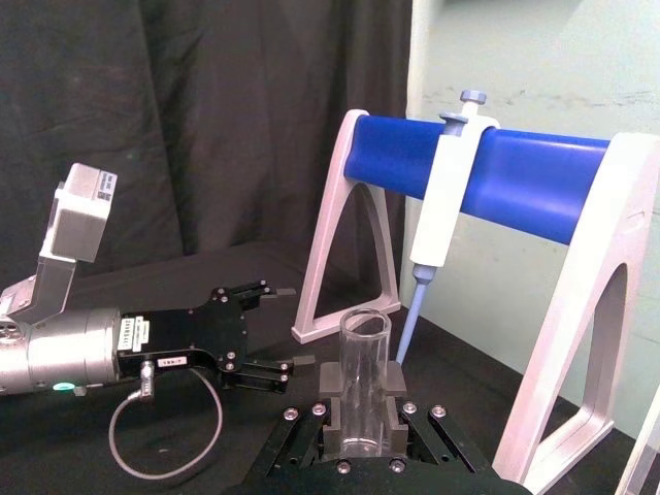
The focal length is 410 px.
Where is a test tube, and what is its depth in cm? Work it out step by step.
Location: (363, 361)
Endpoints: (342, 383), (386, 383)
Size in the image = 386 - 342 = 44 px
Actual size: about 1.5 cm
Distance = focal length * actual size / size in the image = 410 * 1.5 / 44 = 14.0 cm
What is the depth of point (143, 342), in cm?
30.4
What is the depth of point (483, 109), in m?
0.734
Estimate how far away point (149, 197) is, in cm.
66.8
